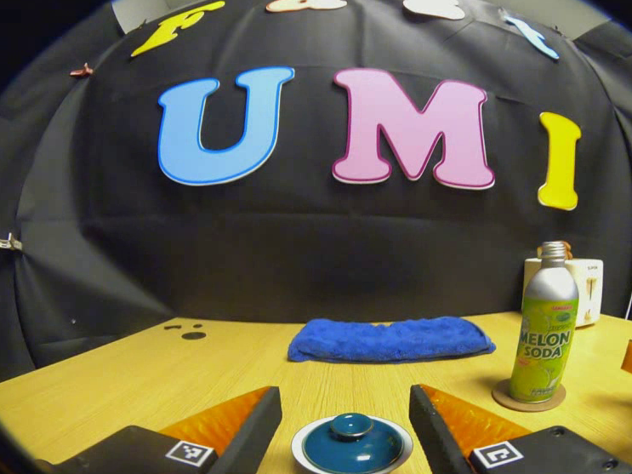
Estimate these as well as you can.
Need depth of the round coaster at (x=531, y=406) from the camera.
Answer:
Roughly 6.1 inches.
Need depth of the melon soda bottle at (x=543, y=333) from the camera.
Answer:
Roughly 6.6 inches.
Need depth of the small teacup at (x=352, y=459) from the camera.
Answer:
Roughly 4.1 inches.
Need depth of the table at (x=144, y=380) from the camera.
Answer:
Roughly 11.1 inches.
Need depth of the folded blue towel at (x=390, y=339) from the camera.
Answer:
Roughly 15.4 inches.
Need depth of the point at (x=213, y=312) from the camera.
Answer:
Roughly 25.7 inches.
